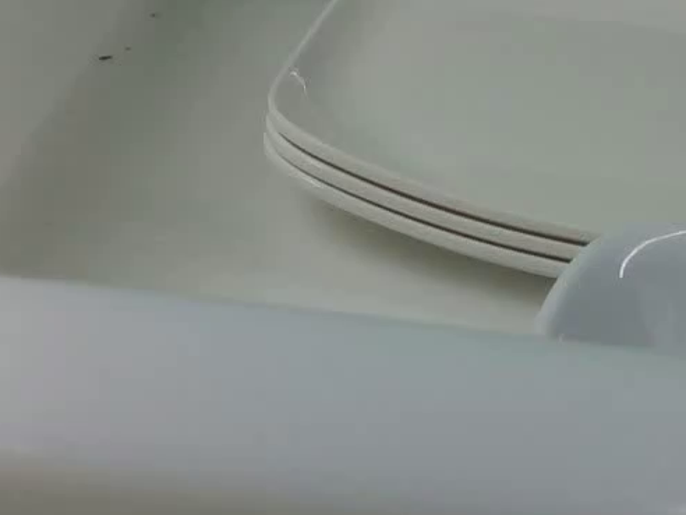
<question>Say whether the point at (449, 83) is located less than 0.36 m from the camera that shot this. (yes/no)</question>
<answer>No.</answer>
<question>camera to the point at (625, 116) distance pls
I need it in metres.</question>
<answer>Approx. 0.463 m.</answer>
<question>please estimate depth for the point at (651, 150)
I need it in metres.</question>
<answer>Approx. 0.442 m.</answer>
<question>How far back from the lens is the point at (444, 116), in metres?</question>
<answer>Approx. 0.451 m.</answer>
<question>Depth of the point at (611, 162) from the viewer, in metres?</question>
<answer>Approx. 0.432 m.</answer>
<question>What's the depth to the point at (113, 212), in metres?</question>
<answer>Approx. 0.436 m.</answer>
